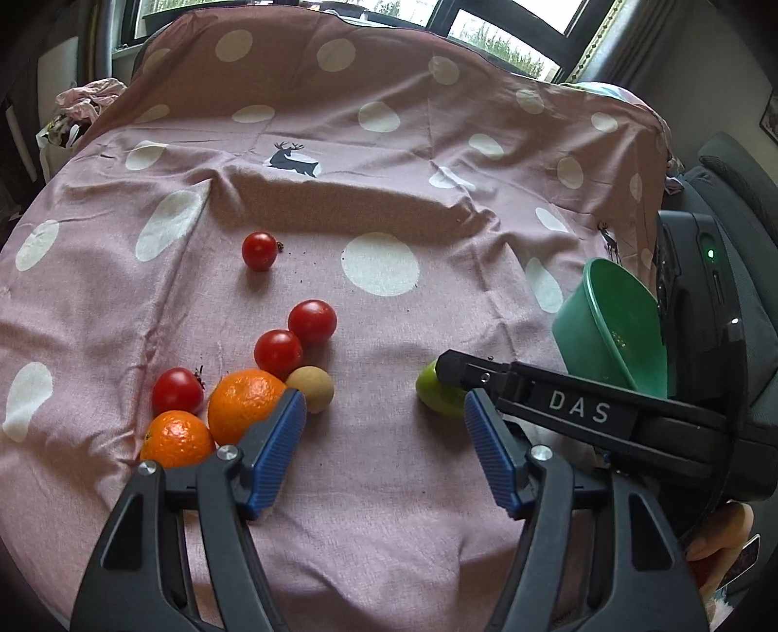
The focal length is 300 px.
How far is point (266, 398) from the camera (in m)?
0.122
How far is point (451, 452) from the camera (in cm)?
16.8
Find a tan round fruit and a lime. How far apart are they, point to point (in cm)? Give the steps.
Tan round fruit: at (311, 389), depth ≈ 14.9 cm
Lime: at (437, 395), depth ≈ 16.4 cm
Difference in the image plane ≈ 6.8 cm
Depth difference = 16.4 - 14.9 = 1.5 cm
Straight-line distance = √(difference in the image plane² + depth difference²) = √(6.8² + 1.5²) = 7.0 cm
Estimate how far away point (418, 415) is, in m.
0.178
